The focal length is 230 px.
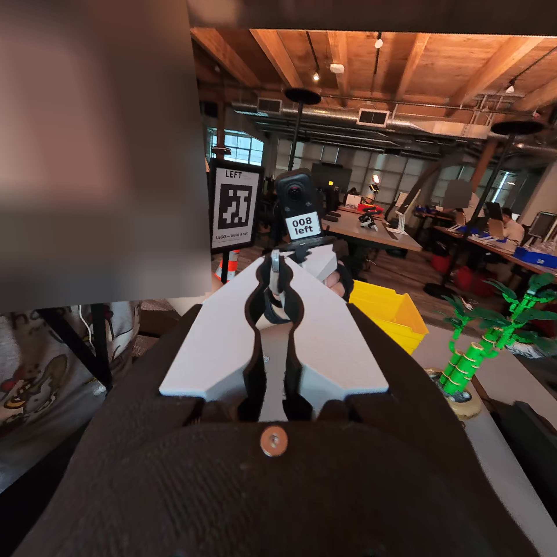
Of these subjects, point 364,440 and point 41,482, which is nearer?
point 364,440

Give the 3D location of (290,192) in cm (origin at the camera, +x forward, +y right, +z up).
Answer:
(26.9, 1.4, 9.9)

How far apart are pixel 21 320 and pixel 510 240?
4.661m

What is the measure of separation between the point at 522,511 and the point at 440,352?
34.1 cm

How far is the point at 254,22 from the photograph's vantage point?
2.389 meters

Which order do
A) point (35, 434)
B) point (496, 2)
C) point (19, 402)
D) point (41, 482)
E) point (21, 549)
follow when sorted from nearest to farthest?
point (21, 549) → point (41, 482) → point (19, 402) → point (35, 434) → point (496, 2)

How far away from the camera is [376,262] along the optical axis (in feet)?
13.304

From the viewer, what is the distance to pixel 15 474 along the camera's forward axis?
0.283 metres

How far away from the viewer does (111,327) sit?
0.373 meters

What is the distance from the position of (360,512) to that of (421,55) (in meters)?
6.265

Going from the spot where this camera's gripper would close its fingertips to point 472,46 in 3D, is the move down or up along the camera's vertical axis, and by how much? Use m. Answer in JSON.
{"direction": "up", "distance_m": 3.686}

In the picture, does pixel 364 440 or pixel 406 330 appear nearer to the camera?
pixel 364 440

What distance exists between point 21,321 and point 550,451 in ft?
2.362

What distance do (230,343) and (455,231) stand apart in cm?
481.6

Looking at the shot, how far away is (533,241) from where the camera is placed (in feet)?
10.965

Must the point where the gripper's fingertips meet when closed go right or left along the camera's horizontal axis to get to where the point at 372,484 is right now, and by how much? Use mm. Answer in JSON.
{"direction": "right", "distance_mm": 19}

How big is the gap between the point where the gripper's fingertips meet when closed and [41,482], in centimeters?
33.7

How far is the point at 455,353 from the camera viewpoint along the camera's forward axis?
1.315 ft

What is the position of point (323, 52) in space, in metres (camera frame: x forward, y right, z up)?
(4.620, 0.898, 4.459)

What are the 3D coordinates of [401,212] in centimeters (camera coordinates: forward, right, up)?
(198.6, 104.7, 55.8)

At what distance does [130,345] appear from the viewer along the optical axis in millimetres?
431

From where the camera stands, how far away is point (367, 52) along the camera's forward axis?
433.6 centimetres

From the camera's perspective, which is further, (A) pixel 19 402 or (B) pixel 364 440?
(A) pixel 19 402

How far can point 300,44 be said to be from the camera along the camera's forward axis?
445.8 centimetres

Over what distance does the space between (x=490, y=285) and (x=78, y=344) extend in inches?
169.06

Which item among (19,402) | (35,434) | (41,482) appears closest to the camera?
(41,482)

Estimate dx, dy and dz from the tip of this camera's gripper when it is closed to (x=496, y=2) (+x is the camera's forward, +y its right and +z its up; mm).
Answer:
(1729, 1759, 2209)
